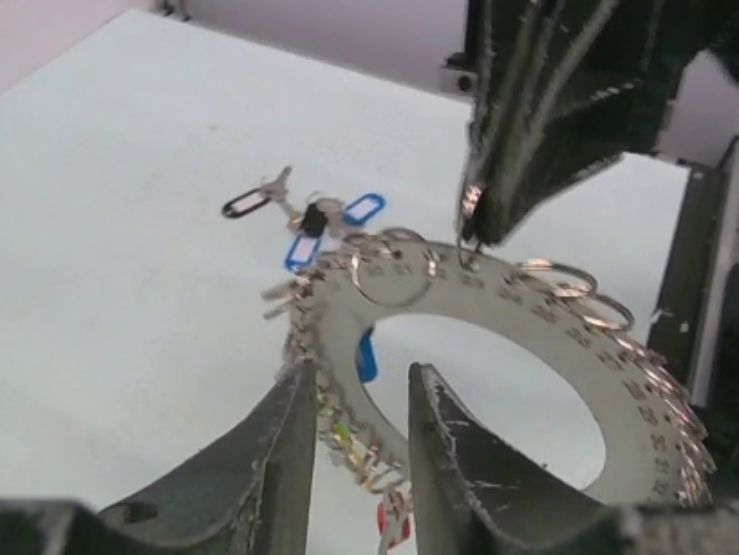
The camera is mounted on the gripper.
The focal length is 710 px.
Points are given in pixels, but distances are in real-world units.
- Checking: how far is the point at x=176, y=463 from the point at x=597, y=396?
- 14.1 inches
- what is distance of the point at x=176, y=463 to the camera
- 18.7 inches
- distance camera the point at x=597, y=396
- 7.4 inches
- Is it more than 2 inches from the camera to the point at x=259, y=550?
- yes
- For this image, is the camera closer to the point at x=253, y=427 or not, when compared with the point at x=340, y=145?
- yes
